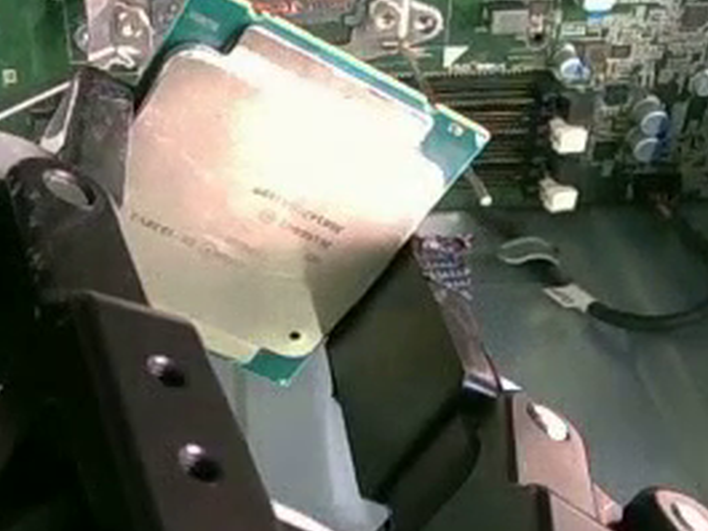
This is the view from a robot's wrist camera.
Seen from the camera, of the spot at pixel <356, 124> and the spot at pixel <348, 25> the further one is the spot at pixel <348, 25>.
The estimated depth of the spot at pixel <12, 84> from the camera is 30 cm.
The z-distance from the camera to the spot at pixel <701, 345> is 30 cm.
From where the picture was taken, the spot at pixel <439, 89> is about 32 cm away.
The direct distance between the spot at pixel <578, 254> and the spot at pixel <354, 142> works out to 20 cm.
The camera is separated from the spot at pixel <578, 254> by 33 cm.
